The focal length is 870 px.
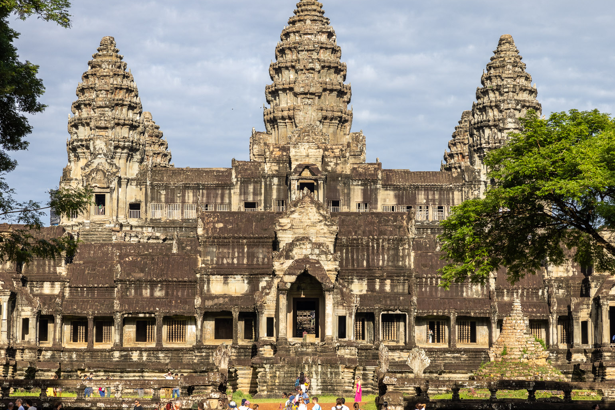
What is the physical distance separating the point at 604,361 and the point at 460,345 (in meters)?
8.65

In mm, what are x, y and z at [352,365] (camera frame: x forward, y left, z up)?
(45764, -2372, -8470)

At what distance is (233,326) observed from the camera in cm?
5282

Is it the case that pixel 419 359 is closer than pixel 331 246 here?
Yes

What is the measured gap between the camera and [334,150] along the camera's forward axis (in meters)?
78.0

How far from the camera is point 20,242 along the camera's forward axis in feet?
79.0

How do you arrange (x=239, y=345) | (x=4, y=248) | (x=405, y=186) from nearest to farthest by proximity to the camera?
(x=4, y=248), (x=239, y=345), (x=405, y=186)

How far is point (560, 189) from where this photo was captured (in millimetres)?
28857

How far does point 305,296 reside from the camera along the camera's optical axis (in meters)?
52.4

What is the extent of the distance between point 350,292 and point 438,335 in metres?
7.98

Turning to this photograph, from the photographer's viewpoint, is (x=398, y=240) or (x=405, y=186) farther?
(x=405, y=186)

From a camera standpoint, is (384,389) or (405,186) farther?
(405,186)

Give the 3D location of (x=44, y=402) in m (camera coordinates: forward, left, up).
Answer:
(32.30, 9.77, -7.34)

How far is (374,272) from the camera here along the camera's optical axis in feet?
180

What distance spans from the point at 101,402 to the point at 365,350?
20.8 metres

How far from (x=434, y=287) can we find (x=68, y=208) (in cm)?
3509

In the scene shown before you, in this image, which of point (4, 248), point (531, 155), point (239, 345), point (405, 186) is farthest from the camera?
point (405, 186)

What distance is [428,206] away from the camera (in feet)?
255

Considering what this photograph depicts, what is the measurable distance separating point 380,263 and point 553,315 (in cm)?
1176

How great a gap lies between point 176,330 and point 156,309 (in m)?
2.08

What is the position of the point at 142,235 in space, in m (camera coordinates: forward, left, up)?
(75.40, 14.30, -2.68)

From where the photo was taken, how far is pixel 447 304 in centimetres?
5463

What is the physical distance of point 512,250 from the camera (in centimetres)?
3232
